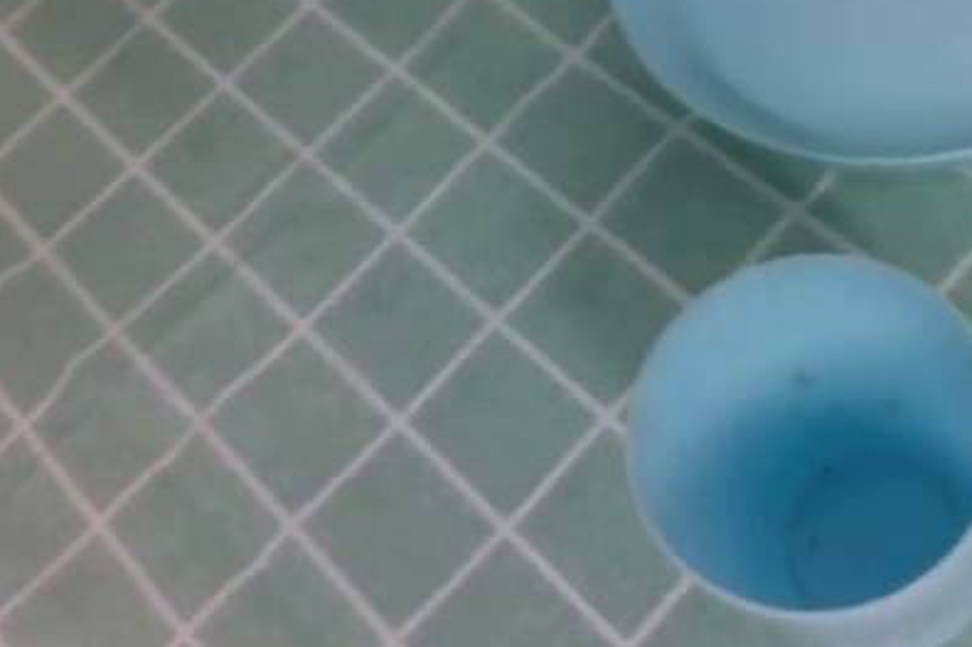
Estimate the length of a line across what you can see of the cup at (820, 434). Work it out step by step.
True span ≈ 7.6 cm
Opposite edges: (793, 633), (844, 258)
Span in the image = √((844 − 793)² + (633 − 258)²) = 378 px
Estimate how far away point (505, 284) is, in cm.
43.4
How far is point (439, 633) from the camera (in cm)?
38.5
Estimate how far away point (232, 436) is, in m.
0.43
